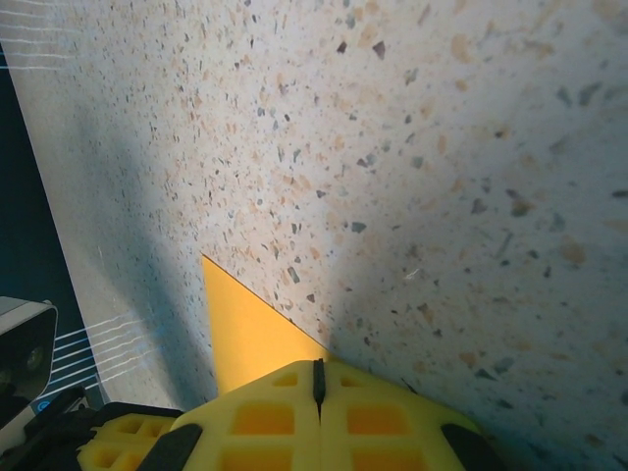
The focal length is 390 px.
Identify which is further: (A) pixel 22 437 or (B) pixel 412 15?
(A) pixel 22 437

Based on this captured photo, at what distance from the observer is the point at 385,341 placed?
3.04 inches

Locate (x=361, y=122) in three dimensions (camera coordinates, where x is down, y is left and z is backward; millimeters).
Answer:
(-21, -8, -67)

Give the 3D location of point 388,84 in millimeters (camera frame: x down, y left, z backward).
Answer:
(-25, -12, -61)

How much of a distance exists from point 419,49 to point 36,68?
1.299ft

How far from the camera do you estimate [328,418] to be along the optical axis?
0.064 m

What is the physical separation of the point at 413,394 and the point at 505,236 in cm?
3.6

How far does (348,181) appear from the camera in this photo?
73 millimetres

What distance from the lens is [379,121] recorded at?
6.4 cm

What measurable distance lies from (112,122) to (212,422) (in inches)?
6.97

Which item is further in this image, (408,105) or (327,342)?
(327,342)

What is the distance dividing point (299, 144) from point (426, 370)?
0.052 meters

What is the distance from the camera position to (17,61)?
1.381ft

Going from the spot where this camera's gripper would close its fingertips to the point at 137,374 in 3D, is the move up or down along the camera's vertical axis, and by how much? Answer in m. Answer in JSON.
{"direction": "down", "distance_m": 0.082}

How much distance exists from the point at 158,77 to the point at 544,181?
12.8 cm

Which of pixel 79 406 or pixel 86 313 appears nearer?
pixel 79 406

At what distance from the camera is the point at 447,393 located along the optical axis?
68 mm

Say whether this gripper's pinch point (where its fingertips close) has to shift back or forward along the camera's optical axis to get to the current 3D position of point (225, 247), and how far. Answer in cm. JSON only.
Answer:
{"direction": "forward", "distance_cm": 3.2}

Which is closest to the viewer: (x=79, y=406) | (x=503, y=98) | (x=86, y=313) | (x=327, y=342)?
(x=503, y=98)

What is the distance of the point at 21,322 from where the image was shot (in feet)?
0.485

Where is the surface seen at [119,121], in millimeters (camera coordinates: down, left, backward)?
(-56, 93, -180)

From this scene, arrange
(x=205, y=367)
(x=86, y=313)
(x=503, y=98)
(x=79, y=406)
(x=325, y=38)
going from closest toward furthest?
(x=503, y=98) → (x=325, y=38) → (x=205, y=367) → (x=79, y=406) → (x=86, y=313)

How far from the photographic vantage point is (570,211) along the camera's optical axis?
0.151 ft

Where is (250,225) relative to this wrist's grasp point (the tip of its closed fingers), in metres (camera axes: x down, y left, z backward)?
(-0.039, 0.019, -0.014)

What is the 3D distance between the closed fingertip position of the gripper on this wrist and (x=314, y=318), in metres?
0.015

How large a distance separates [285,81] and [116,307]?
31.1 centimetres

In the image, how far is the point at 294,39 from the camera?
0.246ft
